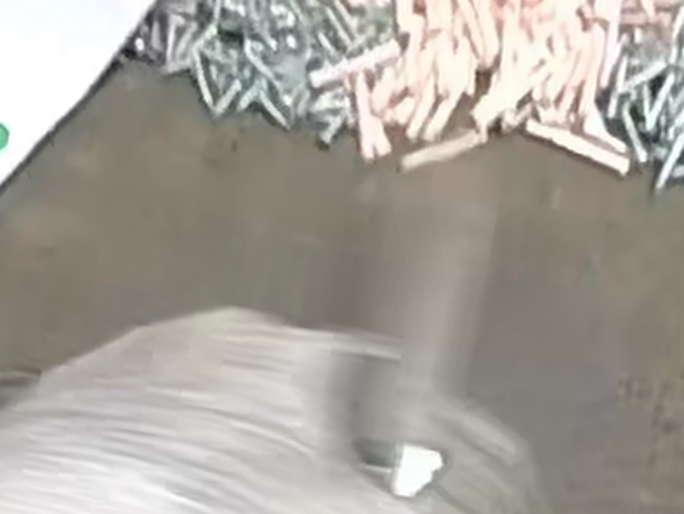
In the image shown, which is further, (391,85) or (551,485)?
(391,85)

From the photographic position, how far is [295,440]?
0.27 metres

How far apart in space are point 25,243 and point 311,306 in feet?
0.28

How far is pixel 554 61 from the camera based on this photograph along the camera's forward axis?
1.380ft

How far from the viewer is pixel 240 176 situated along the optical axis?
409mm

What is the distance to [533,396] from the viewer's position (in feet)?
1.26

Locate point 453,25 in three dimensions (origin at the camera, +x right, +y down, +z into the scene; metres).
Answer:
(0.034, -0.072, 0.423)

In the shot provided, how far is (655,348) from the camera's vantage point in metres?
0.40

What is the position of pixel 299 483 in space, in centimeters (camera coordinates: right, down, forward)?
(-0.8, 4.4, 26.1)

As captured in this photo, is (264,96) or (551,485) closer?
(551,485)

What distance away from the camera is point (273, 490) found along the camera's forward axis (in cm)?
25.8

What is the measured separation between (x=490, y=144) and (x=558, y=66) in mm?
32

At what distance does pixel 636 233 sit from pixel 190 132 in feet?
0.46

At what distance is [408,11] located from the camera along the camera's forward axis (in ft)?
1.39

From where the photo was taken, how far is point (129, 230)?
40.0cm

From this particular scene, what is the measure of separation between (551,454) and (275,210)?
10.8 cm

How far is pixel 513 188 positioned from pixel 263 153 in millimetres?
77

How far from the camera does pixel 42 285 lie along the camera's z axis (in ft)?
1.28

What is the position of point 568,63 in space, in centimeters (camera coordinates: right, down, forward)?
(6.9, -6.0, 42.1)

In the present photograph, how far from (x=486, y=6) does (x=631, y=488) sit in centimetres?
15.3
